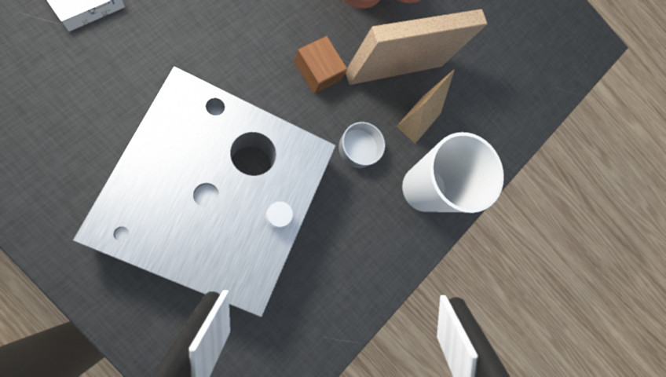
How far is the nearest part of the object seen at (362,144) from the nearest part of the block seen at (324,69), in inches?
2 inches
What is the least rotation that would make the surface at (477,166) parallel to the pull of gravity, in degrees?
8°
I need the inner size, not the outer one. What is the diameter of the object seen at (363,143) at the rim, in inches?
2 inches
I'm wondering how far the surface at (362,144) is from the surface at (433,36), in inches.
6 inches
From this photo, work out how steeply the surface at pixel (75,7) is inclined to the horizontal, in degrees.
0°
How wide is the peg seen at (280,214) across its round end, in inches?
1 inch
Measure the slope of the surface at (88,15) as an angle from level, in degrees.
90°
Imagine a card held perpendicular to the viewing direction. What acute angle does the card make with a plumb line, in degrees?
73°
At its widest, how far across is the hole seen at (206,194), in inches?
1 inch
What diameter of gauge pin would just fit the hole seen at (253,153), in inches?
2 inches
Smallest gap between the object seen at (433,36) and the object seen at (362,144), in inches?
2 inches
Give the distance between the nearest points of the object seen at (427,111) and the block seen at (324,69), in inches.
3 inches
